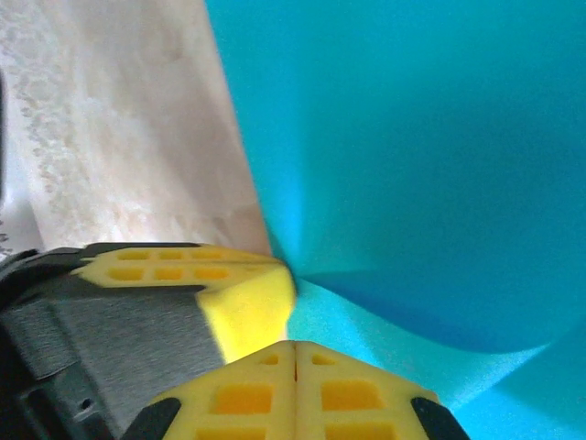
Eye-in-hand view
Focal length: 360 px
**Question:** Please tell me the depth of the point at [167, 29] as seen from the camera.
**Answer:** 14.1 centimetres

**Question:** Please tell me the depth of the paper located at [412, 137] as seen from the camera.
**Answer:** 8.2 centimetres

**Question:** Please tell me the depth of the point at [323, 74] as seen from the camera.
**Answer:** 9.4 centimetres

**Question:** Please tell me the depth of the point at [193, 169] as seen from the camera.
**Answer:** 15.7 centimetres

